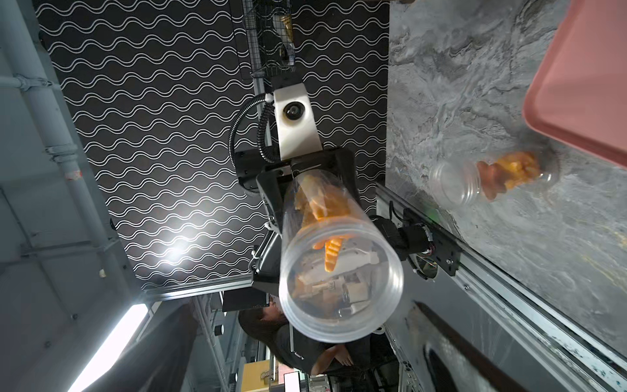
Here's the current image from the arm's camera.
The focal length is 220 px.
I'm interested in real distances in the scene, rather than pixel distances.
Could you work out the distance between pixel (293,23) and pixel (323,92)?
199 mm

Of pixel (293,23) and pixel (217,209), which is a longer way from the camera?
Pixel (217,209)

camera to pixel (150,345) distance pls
71 mm

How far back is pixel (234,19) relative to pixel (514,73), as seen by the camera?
302 mm

